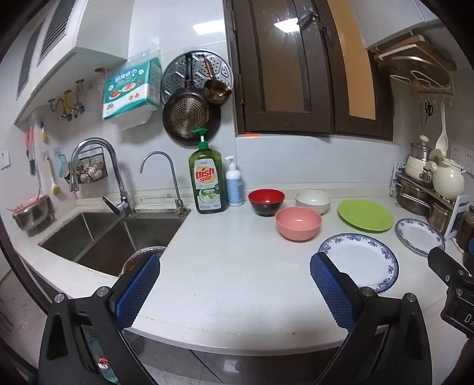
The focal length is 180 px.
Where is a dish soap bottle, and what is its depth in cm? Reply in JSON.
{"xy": [208, 182], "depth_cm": 60.0}
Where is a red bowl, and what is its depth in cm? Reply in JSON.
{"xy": [264, 205], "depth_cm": 55.0}
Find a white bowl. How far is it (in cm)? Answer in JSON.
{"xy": [315, 199], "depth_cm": 62.3}
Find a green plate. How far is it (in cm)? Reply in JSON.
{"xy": [364, 214], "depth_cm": 52.9}
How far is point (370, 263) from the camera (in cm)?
33.0
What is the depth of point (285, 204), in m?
0.670
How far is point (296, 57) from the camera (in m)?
0.525
